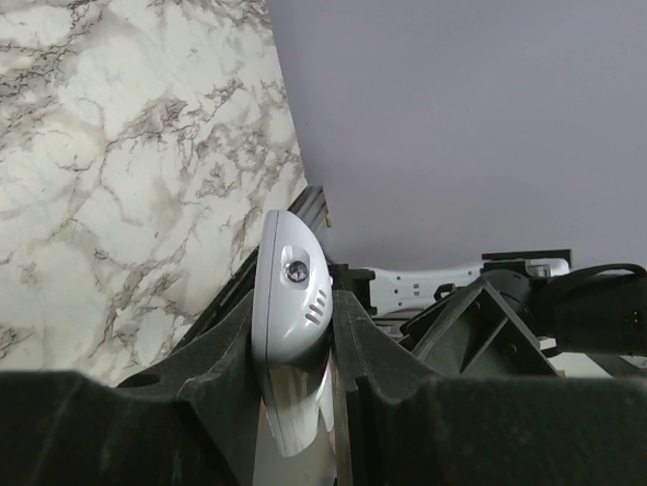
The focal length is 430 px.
Query: From this vantage point, how far off is point 432,42?
Result: 66.4 cm
Query: From this vantage point, how far off is point 105,61?
Result: 35.9 cm
Query: From this vantage point, how far off is point 357,199?
Result: 82.8 cm
Query: From this vantage point, how far off is point 552,198?
Result: 73.8 cm
Query: From this vantage point, how far off is point 96,119?
Result: 34.8 cm
